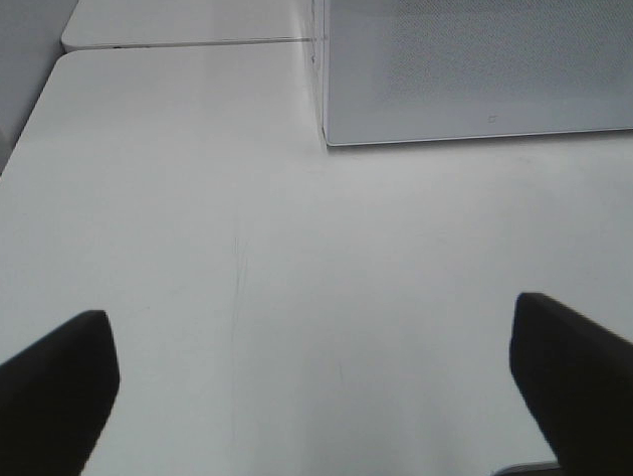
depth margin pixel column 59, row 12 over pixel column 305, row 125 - 5.2 inches
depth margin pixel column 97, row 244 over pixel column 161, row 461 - 4.8 inches
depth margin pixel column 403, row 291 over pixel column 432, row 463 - 3.4 inches
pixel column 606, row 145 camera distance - 21.8 inches
